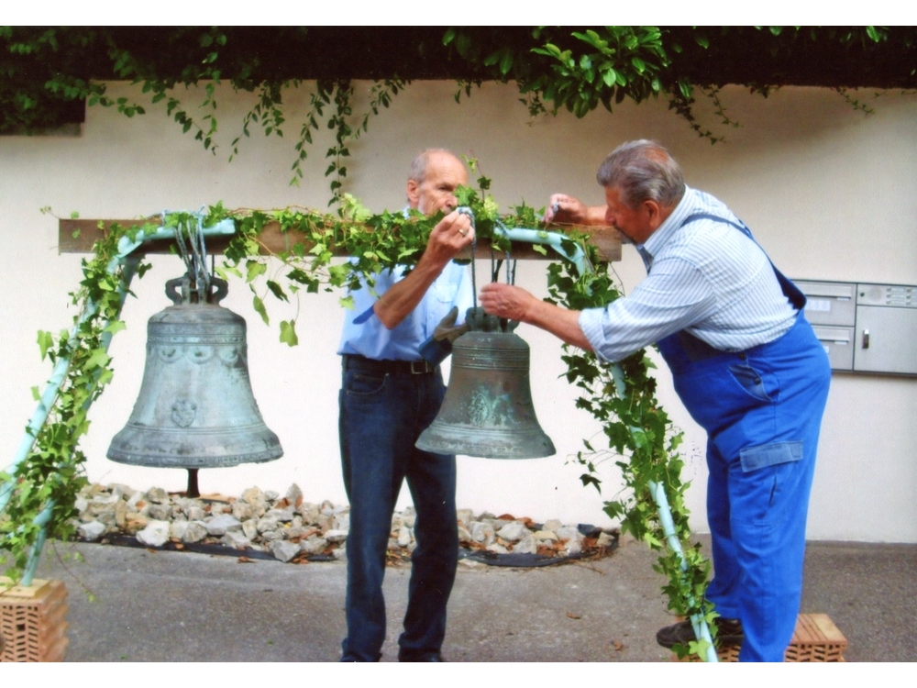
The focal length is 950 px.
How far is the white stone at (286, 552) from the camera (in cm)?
514.5
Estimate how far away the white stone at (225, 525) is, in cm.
534.8
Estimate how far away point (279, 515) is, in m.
5.46
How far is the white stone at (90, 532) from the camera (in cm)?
527.3
